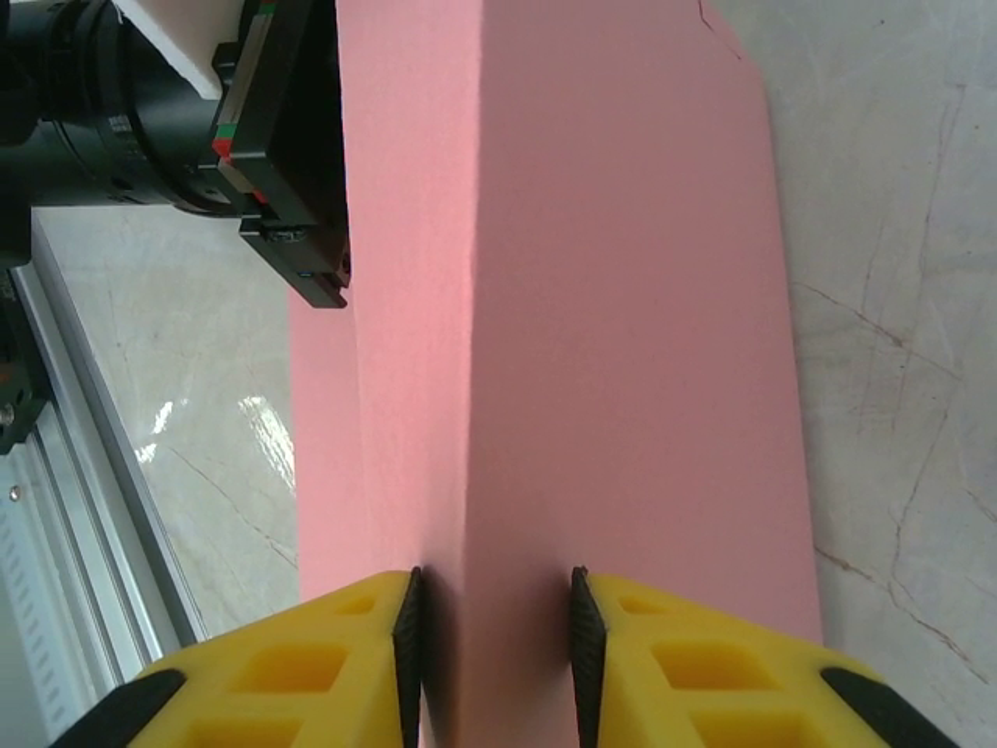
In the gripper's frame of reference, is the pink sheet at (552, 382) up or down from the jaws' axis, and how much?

up by 3.1 cm

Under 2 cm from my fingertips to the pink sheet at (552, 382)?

no

